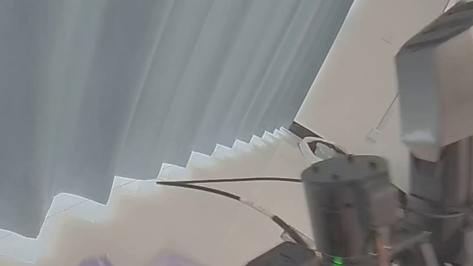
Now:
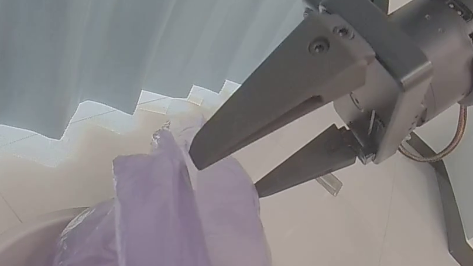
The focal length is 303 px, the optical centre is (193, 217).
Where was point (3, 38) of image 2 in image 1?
out of view
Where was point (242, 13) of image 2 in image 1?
[202, 91]
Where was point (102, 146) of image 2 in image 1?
[78, 239]
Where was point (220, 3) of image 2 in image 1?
[181, 86]
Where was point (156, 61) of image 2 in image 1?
[124, 147]
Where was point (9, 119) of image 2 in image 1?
out of view
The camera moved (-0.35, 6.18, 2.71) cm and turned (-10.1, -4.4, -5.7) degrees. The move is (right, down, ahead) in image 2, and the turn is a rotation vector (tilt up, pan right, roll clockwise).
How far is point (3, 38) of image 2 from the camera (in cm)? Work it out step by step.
Same point in image 1: out of view, so can't triangulate
Depth by eye ≈ 37.5 cm
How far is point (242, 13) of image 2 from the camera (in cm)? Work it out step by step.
Same point in image 1: (202, 91)
Lens distortion: too large to triangulate
Depth by eye ≈ 73.2 cm
